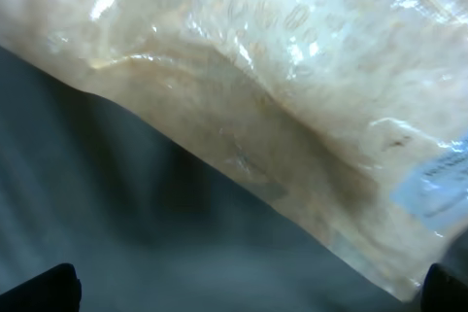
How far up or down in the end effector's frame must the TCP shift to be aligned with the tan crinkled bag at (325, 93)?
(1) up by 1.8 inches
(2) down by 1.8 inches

1

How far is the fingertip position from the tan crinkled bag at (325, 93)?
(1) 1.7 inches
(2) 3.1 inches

2

